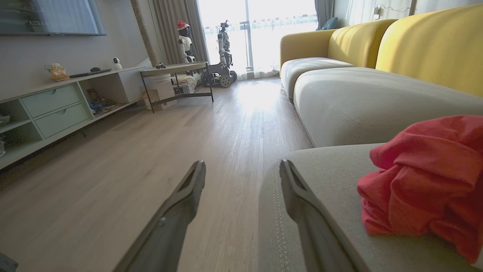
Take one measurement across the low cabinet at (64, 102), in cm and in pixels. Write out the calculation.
Physical span ≈ 37.8 cm
Opposite edges: (54, 82), (77, 129)
Span in the image = √((77 − 54)² + (129 − 82)²) = 52 px
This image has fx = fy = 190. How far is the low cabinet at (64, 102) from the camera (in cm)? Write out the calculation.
Distance from the camera = focal length × physical span ÷ span in the image = 190 × 37.8 ÷ 52 = 138.1 cm
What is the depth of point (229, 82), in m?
3.165
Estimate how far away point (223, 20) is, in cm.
342.4
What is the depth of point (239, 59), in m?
3.655
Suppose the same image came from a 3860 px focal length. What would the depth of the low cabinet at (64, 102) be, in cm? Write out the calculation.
Distance from the camera = focal length × physical span ÷ span in the image = 3860 × 37.8 ÷ 52 = 2805.9 cm
